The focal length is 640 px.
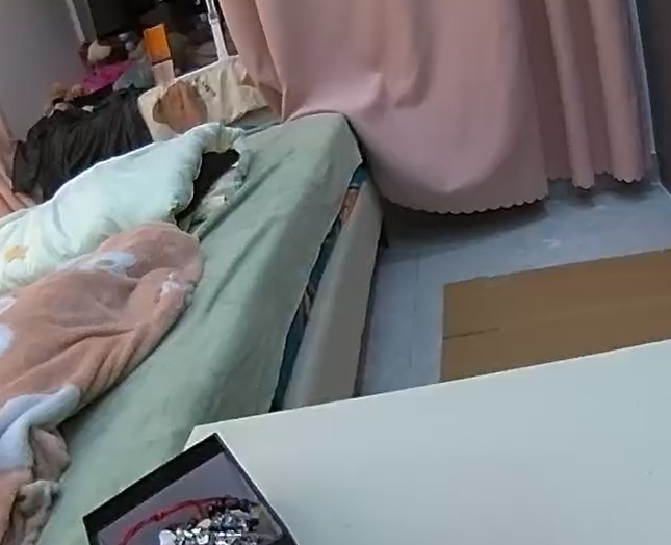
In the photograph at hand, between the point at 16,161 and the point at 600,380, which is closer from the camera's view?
the point at 600,380

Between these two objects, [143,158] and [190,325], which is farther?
[143,158]

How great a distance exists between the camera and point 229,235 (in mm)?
987

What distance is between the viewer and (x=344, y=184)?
139.5cm

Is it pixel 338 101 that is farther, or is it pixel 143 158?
pixel 338 101

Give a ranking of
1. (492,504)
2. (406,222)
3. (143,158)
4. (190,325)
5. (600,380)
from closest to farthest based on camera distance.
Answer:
(492,504) → (600,380) → (190,325) → (143,158) → (406,222)

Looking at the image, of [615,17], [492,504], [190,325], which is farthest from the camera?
[615,17]

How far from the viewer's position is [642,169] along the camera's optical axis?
1.67 m

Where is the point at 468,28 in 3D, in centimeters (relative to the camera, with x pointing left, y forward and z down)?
(-30.7, 155.2, -64.1)

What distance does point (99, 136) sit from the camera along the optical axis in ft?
6.49

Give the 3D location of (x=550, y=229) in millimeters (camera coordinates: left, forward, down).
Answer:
(-574, 1680, -131)

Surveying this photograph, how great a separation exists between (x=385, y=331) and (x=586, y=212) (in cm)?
70.4

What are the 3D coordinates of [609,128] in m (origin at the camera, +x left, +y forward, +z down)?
(-0.729, 1.651, -0.432)

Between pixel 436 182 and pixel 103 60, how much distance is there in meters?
1.74

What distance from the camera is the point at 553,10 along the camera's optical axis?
4.988ft

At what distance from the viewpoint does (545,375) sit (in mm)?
428

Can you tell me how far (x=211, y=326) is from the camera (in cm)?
71.6

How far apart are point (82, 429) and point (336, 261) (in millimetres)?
693

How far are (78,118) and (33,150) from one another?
185mm

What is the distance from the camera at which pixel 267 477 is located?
43.1 cm

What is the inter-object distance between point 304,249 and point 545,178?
95.4cm

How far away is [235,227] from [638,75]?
1215 mm

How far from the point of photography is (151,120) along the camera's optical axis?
6.360ft
